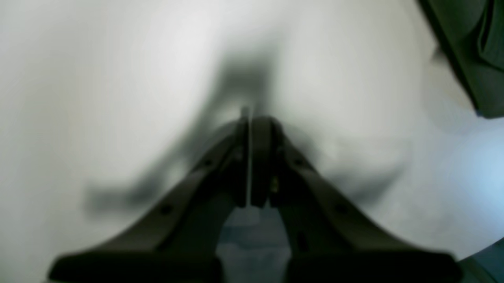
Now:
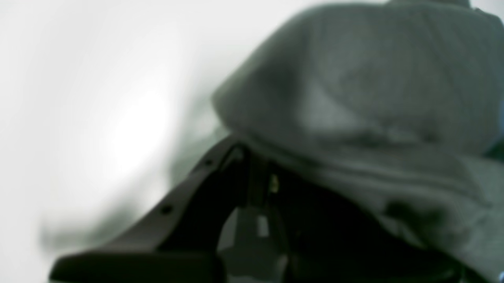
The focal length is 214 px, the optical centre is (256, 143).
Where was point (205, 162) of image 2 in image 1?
on the gripper
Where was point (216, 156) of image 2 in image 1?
on the gripper
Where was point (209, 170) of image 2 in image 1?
on the gripper
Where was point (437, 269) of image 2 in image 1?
on the gripper
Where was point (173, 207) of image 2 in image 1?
on the gripper
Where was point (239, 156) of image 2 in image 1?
on the gripper
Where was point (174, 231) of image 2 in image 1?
on the gripper
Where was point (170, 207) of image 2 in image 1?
on the gripper
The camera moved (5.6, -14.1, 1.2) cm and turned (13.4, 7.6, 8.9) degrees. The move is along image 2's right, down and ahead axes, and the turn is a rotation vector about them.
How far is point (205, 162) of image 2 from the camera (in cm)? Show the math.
In image 1: it moves with the camera, so can't triangulate
Estimated depth: about 8.6 cm
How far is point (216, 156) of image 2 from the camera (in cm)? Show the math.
In image 1: it moves with the camera, so can't triangulate
Estimated depth: about 8.9 cm
